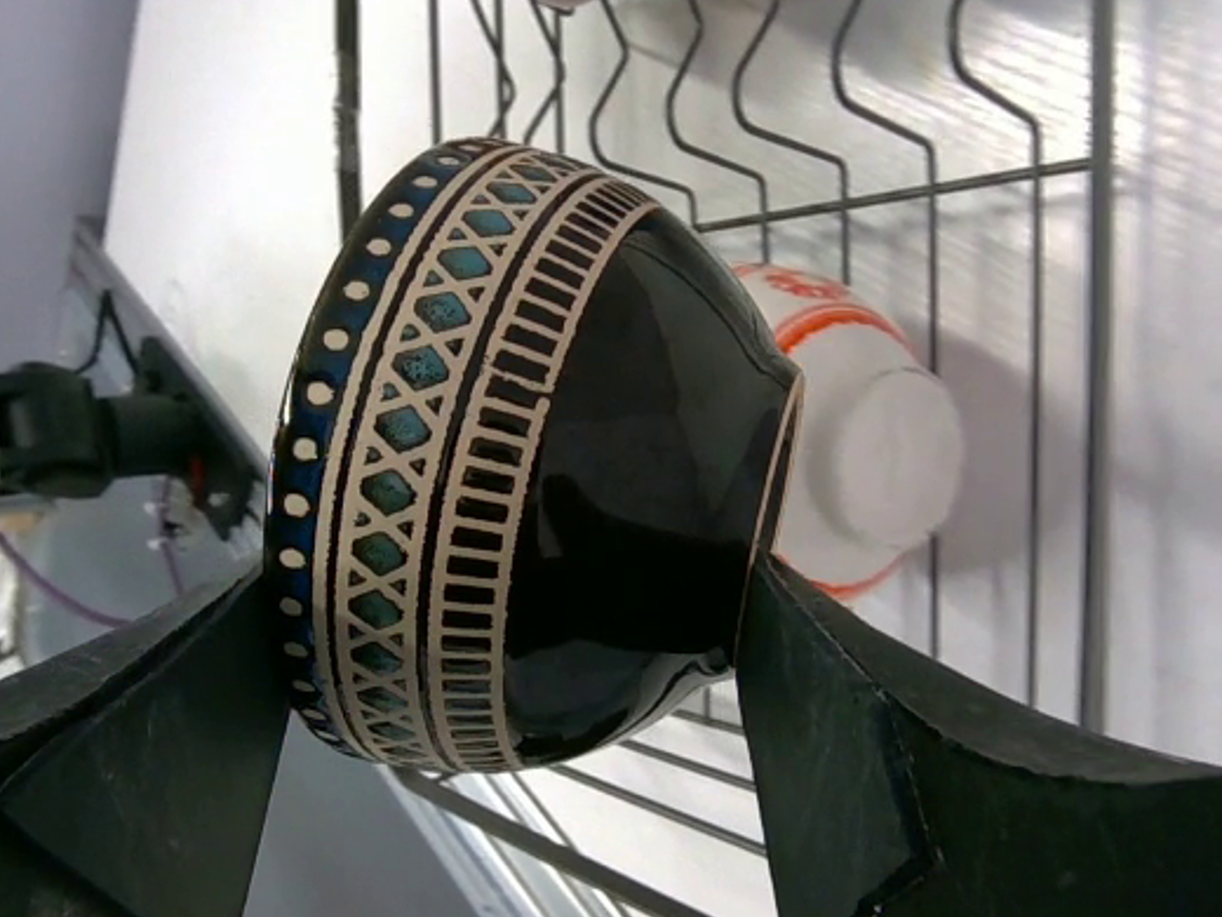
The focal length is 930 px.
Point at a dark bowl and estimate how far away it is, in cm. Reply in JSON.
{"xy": [539, 415], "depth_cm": 11.7}
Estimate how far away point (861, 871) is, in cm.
3.1
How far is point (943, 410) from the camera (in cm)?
24.7
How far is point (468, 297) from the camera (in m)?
0.120
